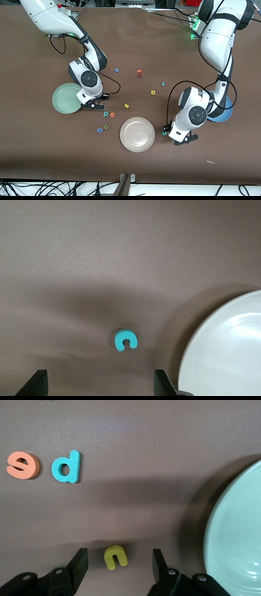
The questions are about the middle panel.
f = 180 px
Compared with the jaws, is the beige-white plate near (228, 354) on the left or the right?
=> right
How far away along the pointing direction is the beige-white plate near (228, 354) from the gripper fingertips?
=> about 5.2 centimetres
